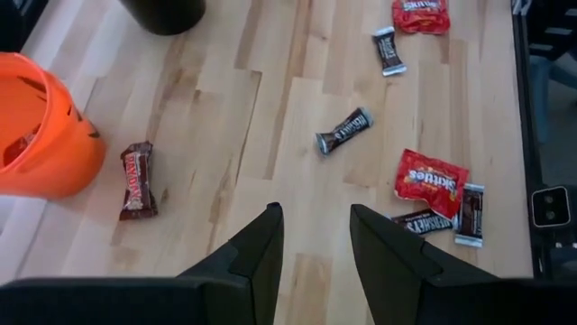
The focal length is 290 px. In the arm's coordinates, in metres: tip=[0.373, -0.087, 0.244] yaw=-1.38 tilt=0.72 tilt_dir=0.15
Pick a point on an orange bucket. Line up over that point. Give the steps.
Orange bucket: pixel (52, 148)
Where the gripper would land: (293, 257)
Offset right in the image ≈ -0.233 m
Offset up in the image ≈ 0.094 m
Image right, in the arm's axes = (cos(yaw), sin(yaw)) = (cos(-1.38), sin(-1.38)) = (0.190, -0.982)
Image up, in the arm's axes = (-sin(yaw), cos(yaw)) = (0.982, 0.190)
Move = offset right × image right + offset up × image up = -0.233 × (0.190, -0.982) + 0.094 × (0.982, 0.190) = (0.048, 0.247) m
New position = tip + move = (0.373, -0.087) + (0.048, 0.247) = (0.421, 0.160) m
Length of the move = √(0.048² + 0.247²) = 0.252 m
Lined up already (within 0.02 m)? 0.252 ≥ 0.02, so no
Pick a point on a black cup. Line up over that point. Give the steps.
Black cup: pixel (167, 17)
Where the gripper would land: (293, 257)
Offset right in the image ≈ -0.175 m
Offset up in the image ≈ 0.315 m
Image right, in the arm's axes = (cos(yaw), sin(yaw)) = (cos(-1.38), sin(-1.38)) = (0.190, -0.982)
Image up, in the arm's axes = (-sin(yaw), cos(yaw)) = (0.982, 0.190)
Move = offset right × image right + offset up × image up = -0.175 × (0.190, -0.982) + 0.315 × (0.982, 0.190) = (0.276, 0.232) m
New position = tip + move = (0.373, -0.087) + (0.276, 0.232) = (0.649, 0.145) m
Length of the move = √(0.276² + 0.232²) = 0.361 m
Lined up already (within 0.02 m)? 0.361 ≥ 0.02, so no
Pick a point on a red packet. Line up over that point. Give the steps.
Red packet: pixel (431, 180)
Where the gripper would land: (293, 257)
Offset right in the image ≈ 0.167 m
Offset up in the image ≈ 0.088 m
Image right, in the arm's axes = (cos(yaw), sin(yaw)) = (cos(-1.38), sin(-1.38)) = (0.190, -0.982)
Image up, in the arm's axes = (-sin(yaw), cos(yaw)) = (0.982, 0.190)
Move = offset right × image right + offset up × image up = 0.167 × (0.190, -0.982) + 0.088 × (0.982, 0.190) = (0.118, -0.147) m
New position = tip + move = (0.373, -0.087) + (0.118, -0.147) = (0.491, -0.234) m
Length of the move = √(0.118² + (-0.147)²) = 0.189 m
Lined up already (within 0.02 m)? 0.189 ≥ 0.02, so no
